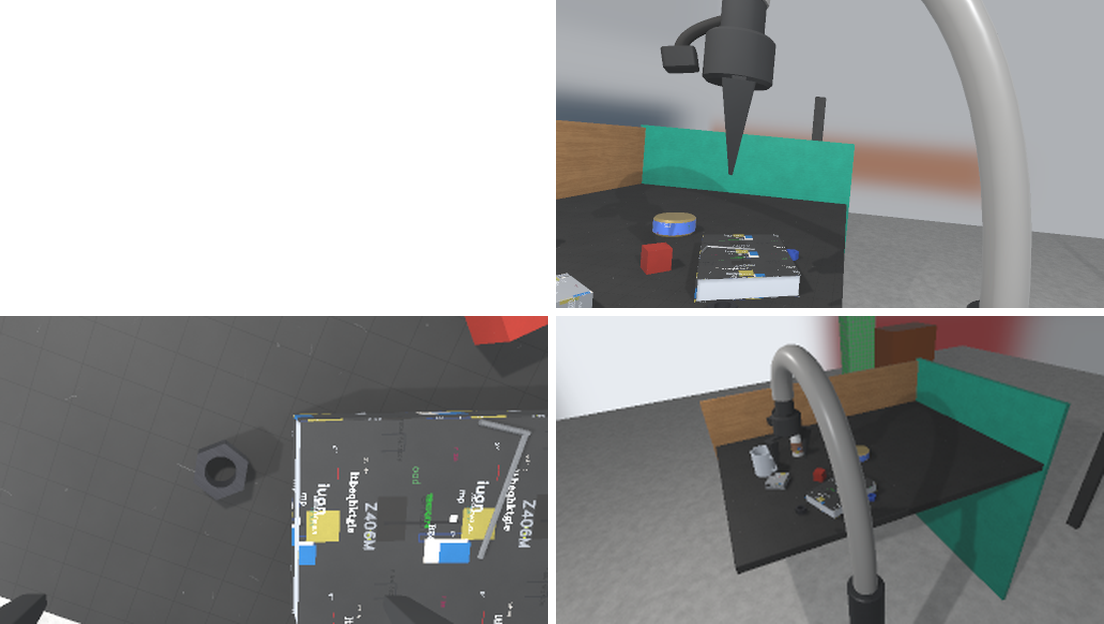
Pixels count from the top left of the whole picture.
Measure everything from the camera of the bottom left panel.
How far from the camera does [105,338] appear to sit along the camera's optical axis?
26.6 cm

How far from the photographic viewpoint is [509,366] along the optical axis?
29.8 cm

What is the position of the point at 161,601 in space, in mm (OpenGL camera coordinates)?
(-81, -93, -310)

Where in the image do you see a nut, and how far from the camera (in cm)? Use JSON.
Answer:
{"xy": [214, 484], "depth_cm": 28.2}

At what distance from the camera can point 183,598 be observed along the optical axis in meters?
0.312

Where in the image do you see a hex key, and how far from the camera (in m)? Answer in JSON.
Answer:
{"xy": [507, 480], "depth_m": 0.279}

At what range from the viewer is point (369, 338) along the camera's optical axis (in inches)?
11.20

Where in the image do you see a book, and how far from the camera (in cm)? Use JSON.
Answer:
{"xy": [441, 508], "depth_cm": 28.1}

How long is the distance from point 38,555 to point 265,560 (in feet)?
0.519

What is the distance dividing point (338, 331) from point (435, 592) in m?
0.174

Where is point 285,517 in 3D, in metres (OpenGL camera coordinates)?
(0.007, -0.032, -0.306)

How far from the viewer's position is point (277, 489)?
0.986ft

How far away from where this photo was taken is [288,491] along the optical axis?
302mm

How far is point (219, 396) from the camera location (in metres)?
0.282

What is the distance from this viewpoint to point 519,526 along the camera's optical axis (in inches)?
11.37
